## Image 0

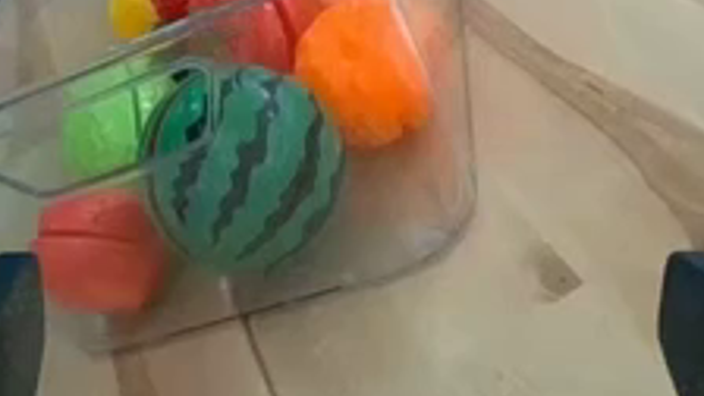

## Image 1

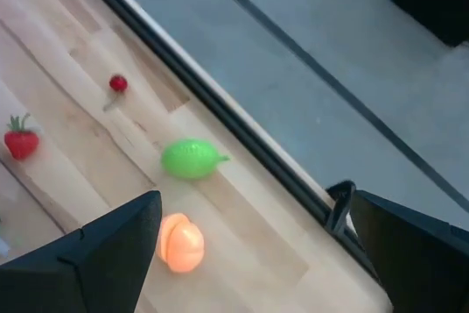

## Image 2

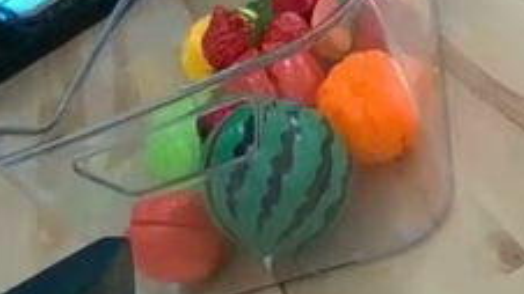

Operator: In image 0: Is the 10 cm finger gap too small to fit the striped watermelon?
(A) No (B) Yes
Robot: (A)
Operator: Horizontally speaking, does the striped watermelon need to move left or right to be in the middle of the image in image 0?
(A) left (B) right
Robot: (B)
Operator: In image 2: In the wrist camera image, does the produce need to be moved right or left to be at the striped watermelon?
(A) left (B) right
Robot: (A)
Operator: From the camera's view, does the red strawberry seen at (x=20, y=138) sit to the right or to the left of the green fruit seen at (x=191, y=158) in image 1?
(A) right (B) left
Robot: (B)
